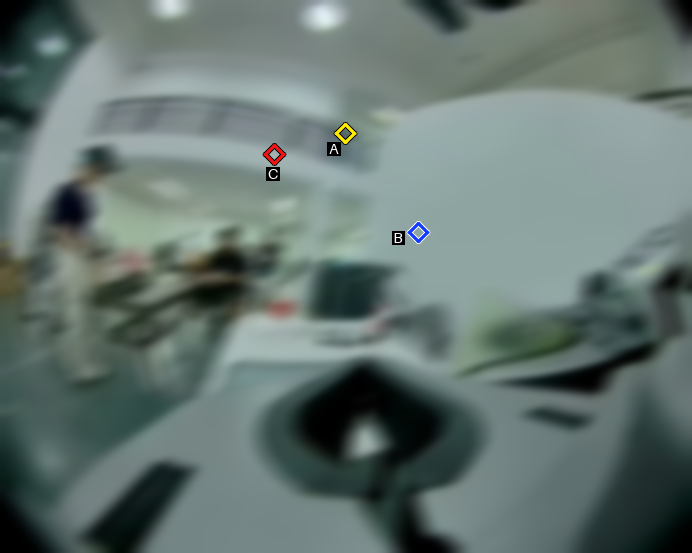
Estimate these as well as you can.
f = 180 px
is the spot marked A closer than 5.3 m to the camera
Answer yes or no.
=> yes
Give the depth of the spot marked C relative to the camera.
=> That's 2.66 m.
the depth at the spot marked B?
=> The depth is 1.92 m.
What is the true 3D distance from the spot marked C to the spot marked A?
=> Approximately 1.45 m.
